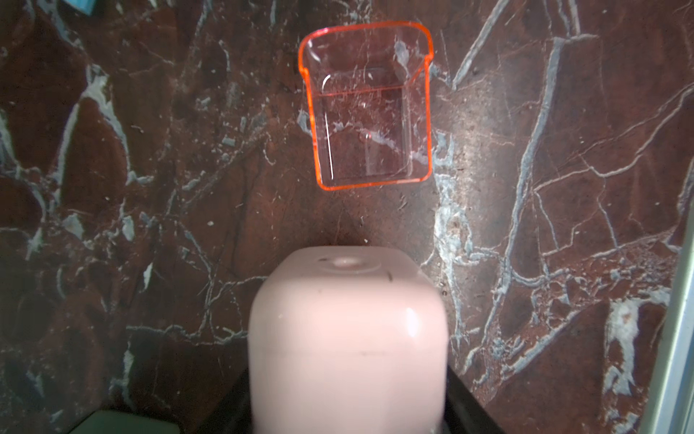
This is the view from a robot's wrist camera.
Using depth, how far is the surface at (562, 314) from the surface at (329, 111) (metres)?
0.170 m

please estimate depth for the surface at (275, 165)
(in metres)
0.136 m

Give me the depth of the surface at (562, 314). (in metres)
0.138 m

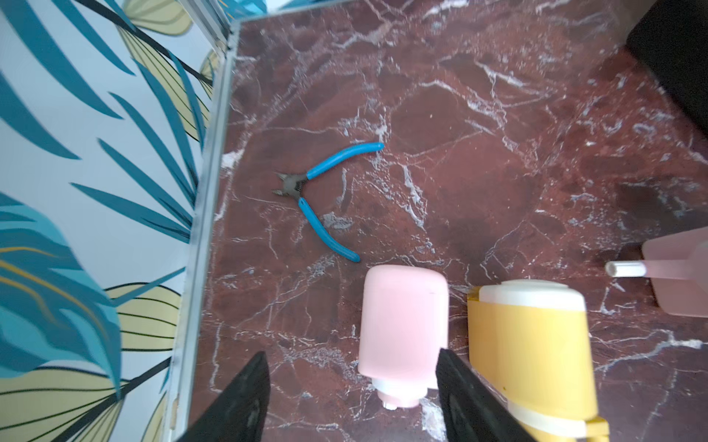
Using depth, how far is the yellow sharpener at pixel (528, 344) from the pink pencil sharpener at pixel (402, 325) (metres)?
0.069 m

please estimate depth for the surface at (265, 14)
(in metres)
0.364 m

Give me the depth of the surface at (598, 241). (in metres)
0.216 m

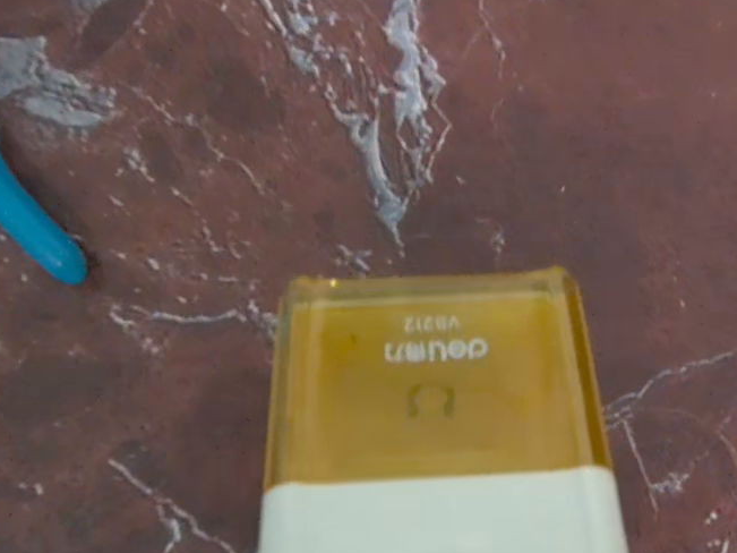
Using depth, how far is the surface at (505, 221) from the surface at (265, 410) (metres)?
0.067 m

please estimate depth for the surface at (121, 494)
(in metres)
0.168 m

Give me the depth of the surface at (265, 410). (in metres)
0.169 m

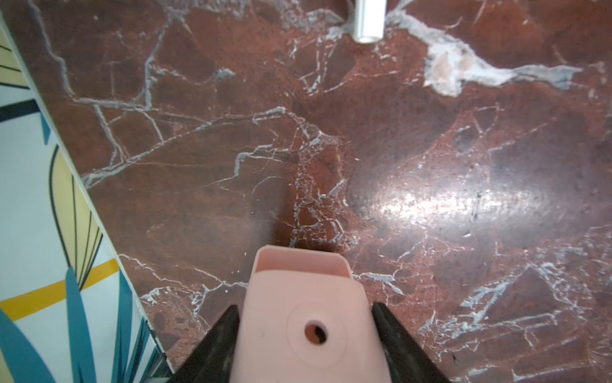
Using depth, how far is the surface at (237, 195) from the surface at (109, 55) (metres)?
0.095 m

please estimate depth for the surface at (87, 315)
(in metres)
0.196 m

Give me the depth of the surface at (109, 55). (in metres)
0.113 m

